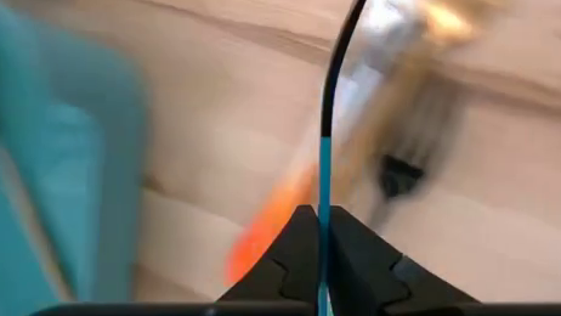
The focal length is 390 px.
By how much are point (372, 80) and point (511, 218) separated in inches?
3.20

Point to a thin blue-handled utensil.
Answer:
[326,175]

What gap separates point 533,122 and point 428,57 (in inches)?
1.92

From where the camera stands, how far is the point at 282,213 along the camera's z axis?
18.7 centimetres

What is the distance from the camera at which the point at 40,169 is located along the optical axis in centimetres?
22.2

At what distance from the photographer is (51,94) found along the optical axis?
8.36 inches

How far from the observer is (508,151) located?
0.16 m

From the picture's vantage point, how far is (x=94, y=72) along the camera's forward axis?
20.6cm

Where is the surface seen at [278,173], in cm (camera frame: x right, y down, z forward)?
(-0.1, 0.7, 18.6)

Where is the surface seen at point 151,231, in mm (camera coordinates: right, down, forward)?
(-68, 39, 210)

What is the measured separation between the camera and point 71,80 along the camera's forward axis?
210 mm

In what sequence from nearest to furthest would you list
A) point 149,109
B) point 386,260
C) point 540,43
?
point 386,260 → point 540,43 → point 149,109

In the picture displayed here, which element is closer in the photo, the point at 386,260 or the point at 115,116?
the point at 386,260

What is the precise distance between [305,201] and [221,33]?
0.09m

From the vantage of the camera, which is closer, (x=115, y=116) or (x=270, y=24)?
(x=270, y=24)

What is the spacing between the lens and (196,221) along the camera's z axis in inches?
7.94

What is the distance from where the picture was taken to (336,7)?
168mm

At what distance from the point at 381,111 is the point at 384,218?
47mm
